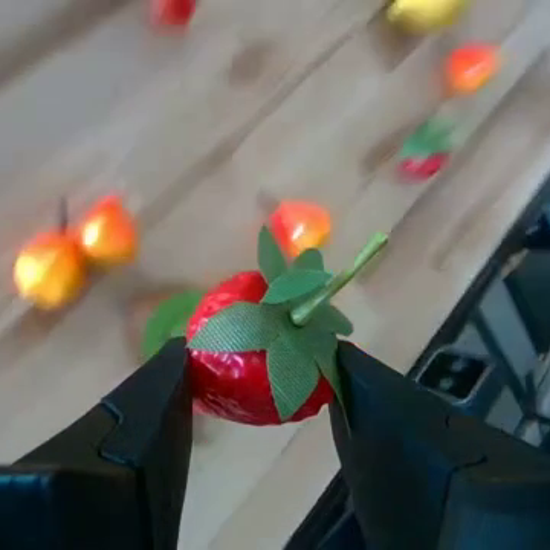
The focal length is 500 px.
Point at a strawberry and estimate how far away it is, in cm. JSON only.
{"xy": [266, 323], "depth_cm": 9.2}
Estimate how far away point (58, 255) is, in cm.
22.6
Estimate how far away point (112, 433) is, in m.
0.06
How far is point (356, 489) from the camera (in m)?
0.09
